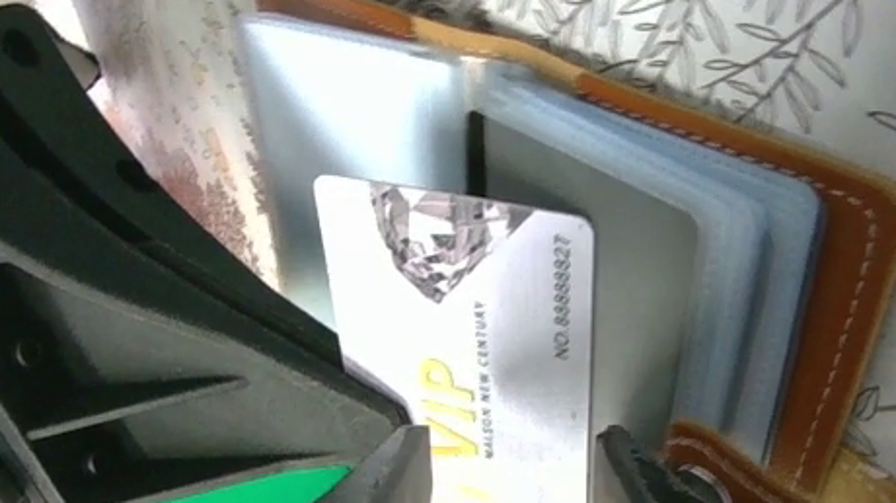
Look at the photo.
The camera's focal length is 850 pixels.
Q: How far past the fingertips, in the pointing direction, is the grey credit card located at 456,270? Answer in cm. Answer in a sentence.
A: The fingertips would draw level with the grey credit card located at 456,270 after a forward move of 2.8 cm.
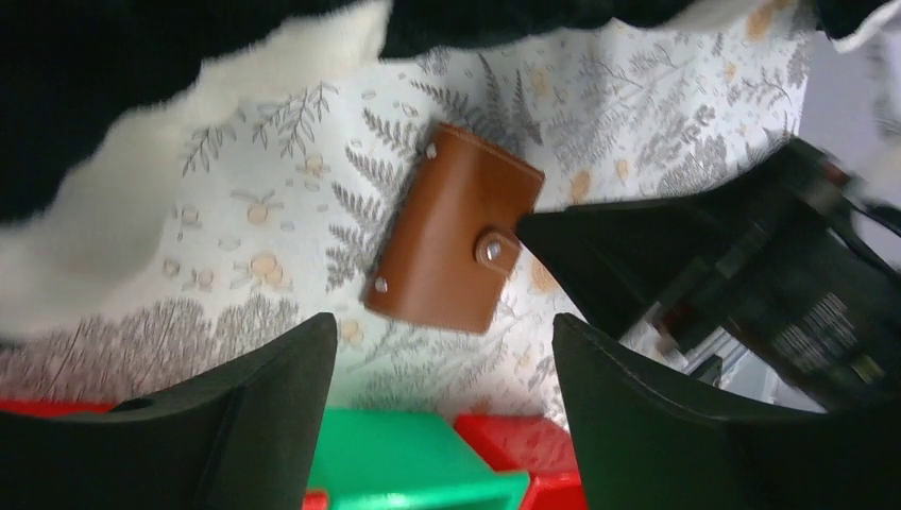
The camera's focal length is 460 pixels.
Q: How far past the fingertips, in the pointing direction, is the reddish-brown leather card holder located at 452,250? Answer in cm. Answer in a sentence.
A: The fingertips would draw level with the reddish-brown leather card holder located at 452,250 after a forward move of 8.0 cm.
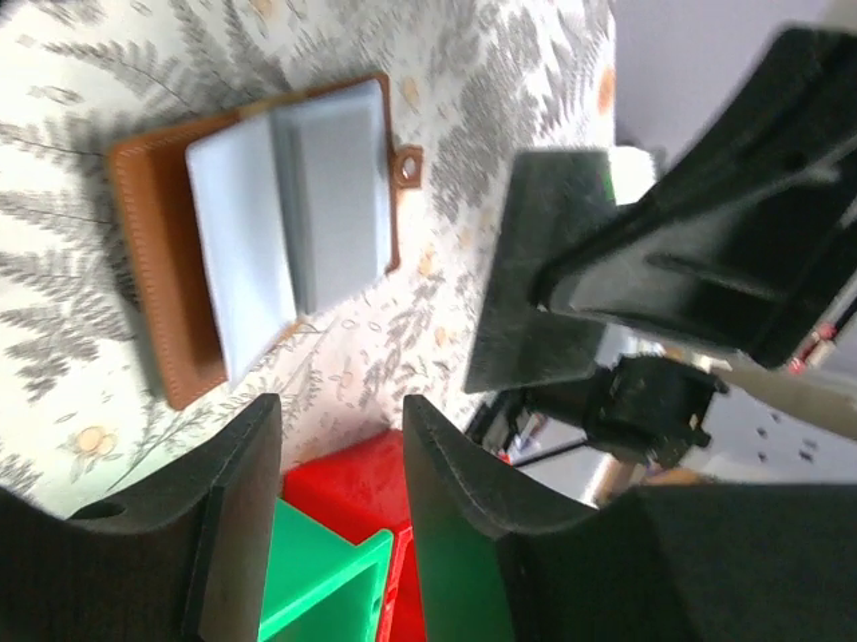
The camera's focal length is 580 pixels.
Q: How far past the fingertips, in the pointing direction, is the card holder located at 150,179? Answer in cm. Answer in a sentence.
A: The fingertips would draw level with the card holder located at 150,179 after a forward move of 7.5 cm.
